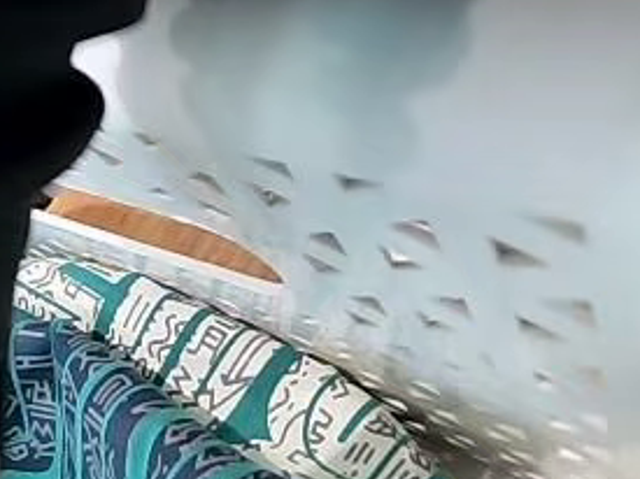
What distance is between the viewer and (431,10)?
0.071 m

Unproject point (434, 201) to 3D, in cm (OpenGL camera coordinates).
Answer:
(1.2, 0.4, -7.9)

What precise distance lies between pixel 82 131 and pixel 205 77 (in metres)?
0.027

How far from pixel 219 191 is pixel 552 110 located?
54mm

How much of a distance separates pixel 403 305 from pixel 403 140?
43 millimetres

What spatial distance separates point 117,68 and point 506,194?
0.056 m

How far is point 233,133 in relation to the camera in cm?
8.9

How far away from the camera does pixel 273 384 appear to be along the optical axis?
150mm

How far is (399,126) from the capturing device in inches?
2.91

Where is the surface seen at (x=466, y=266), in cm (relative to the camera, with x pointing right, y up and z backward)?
(1.8, -0.3, -9.0)

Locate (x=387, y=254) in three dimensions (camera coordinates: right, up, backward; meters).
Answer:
(0.009, -0.002, -0.096)

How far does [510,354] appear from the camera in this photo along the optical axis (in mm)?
114

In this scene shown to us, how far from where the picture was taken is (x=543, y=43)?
0.066 meters

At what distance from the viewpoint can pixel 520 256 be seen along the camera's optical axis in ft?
0.269

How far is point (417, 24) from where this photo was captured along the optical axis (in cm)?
7.1

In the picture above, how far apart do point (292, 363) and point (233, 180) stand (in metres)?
0.063

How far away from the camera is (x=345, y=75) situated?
0.246 feet

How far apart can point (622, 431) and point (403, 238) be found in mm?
50
